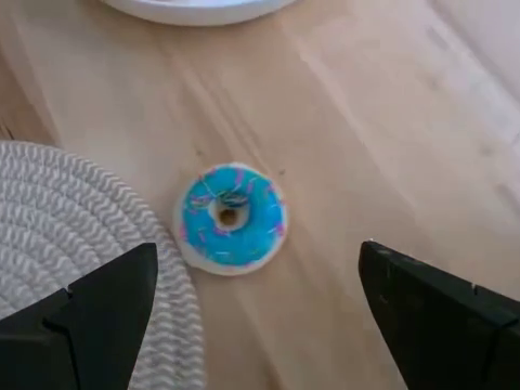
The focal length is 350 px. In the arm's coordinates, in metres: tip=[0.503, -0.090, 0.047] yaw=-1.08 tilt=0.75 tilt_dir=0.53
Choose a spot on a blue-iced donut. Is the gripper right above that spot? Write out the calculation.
Blue-iced donut: pixel (232, 217)
Going straight down, the gripper lands at: (258, 281)
Error right in the picture ~ -0.010 m
Error up in the picture ~ 0.024 m
Picture right, in the arm's axes = (cos(yaw), sin(yaw)) = (cos(-1.08), sin(-1.08)) = (0.471, -0.882)
Picture up, in the arm's axes = (-sin(yaw), cos(yaw)) = (0.882, 0.471)
Move = error right * picture right + error up * picture up = -0.010 * (0.471, -0.882) + 0.024 * (0.882, 0.471) = (0.016, 0.020) m
Target = tip + move = (0.503, -0.090) + (0.016, 0.020) = (0.519, -0.070) m
Length of the move = sqrt(0.016**2 + 0.020**2) = 0.026 m
Lined up (within 0.02 m)? 0.026 >= 0.02, so no
